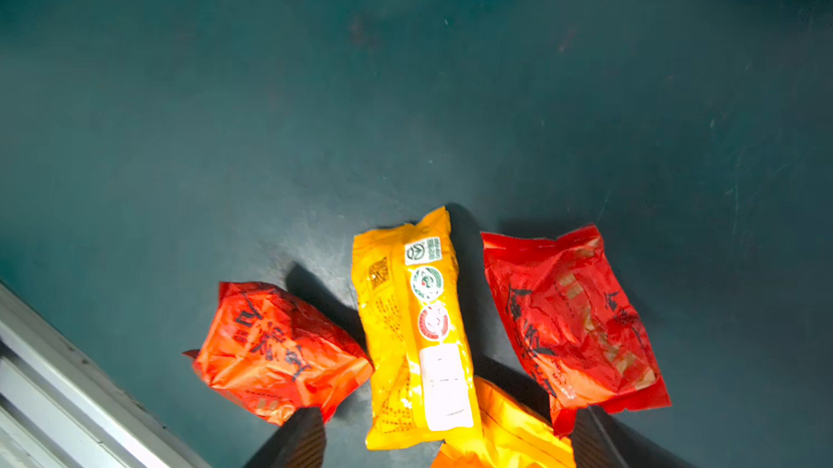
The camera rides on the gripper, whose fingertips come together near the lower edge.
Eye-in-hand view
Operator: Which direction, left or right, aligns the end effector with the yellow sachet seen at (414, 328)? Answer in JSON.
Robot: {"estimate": "left"}
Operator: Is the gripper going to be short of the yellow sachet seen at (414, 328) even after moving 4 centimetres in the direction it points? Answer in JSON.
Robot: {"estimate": true}
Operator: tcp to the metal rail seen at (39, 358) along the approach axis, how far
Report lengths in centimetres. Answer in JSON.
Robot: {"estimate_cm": 12.0}
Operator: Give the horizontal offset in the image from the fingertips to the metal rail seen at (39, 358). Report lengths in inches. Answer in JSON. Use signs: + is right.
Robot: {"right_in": -10.4}
